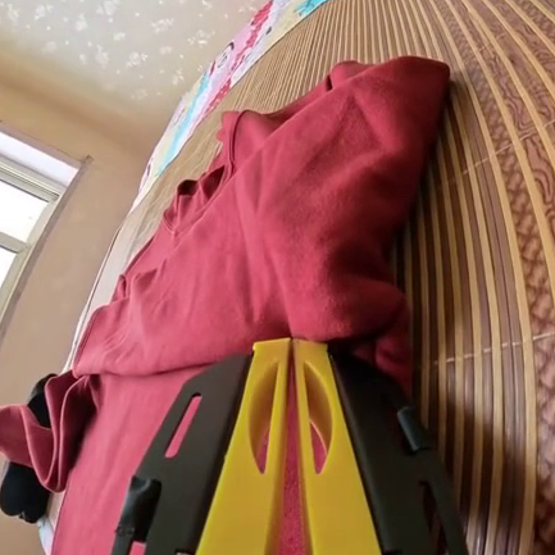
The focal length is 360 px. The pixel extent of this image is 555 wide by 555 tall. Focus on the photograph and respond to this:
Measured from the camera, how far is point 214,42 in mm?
1583

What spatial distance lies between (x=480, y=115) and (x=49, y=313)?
6.336ft

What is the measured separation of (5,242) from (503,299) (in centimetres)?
229.6

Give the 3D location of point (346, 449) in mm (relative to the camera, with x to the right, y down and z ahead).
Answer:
(16, 40, 77)

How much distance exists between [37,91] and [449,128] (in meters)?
2.59

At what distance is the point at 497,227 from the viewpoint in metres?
0.14

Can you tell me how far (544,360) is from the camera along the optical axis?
0.338 ft

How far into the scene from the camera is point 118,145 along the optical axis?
2.10m

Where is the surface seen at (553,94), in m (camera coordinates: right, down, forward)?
(0.138, -0.103, 0.145)

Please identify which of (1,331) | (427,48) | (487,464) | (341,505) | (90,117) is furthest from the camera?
(90,117)

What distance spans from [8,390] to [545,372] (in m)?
1.96

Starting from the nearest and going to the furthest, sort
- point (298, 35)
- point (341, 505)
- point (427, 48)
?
point (341, 505)
point (427, 48)
point (298, 35)

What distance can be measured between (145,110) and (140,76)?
0.24m

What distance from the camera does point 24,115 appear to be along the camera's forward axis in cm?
184.6

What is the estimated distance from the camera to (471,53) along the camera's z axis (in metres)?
0.21

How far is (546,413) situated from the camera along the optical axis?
0.307 ft

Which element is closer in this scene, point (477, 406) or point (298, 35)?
point (477, 406)

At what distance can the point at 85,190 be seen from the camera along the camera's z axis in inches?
75.94

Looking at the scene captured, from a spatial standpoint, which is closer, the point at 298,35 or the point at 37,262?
the point at 298,35

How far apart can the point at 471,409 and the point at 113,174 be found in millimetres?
2287

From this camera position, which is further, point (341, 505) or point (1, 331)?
point (1, 331)

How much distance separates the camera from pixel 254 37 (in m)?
1.09

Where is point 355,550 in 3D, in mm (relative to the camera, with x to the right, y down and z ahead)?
(15, 50, 53)
